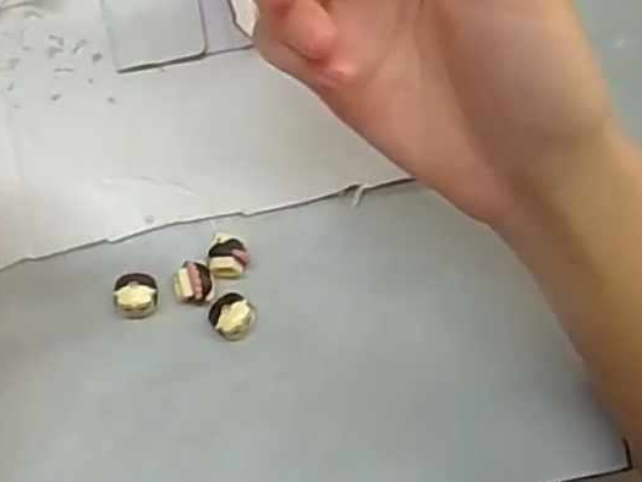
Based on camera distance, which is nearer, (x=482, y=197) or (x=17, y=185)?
(x=482, y=197)

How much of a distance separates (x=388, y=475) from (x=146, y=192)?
0.15 metres

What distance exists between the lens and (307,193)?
306 millimetres

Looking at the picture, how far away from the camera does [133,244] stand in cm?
30.1

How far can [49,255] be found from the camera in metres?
0.30

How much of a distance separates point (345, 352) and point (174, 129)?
11.2 centimetres

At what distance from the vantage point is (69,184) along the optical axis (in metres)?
0.30

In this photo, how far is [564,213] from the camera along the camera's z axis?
23.2 cm

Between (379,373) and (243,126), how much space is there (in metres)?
0.11

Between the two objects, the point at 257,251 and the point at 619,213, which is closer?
the point at 619,213

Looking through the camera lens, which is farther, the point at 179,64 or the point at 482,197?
the point at 179,64

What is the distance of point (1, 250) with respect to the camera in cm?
29.2

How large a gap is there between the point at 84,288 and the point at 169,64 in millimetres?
94

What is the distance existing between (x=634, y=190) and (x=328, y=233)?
0.391 ft

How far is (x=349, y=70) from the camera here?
23.9 centimetres

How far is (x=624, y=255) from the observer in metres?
0.24

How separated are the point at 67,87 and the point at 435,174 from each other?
0.15 meters

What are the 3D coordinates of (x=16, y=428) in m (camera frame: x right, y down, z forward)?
(-0.117, 0.072, 0.293)

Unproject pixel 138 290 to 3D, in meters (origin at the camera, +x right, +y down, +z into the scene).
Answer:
(-0.068, 0.019, 0.286)

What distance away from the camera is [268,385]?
0.997 feet

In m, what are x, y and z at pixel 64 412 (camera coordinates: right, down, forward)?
(-0.100, 0.067, 0.296)
